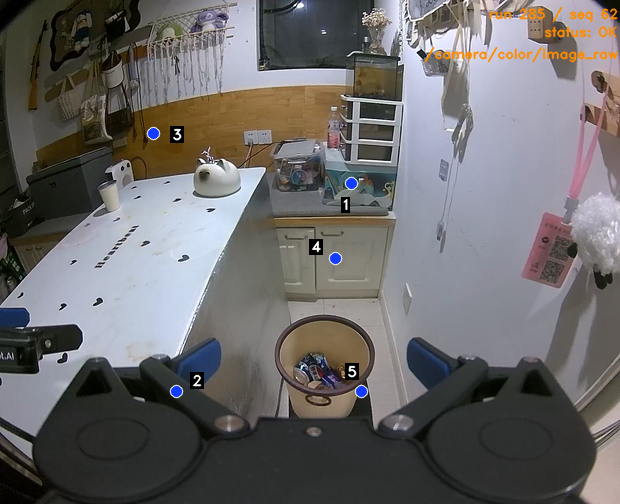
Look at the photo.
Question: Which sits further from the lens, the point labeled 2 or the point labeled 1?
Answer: The point labeled 1.

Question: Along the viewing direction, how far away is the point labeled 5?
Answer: Roughly 0.87m.

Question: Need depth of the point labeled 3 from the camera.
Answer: Roughly 1.54m.

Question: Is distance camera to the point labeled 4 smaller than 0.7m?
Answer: No.

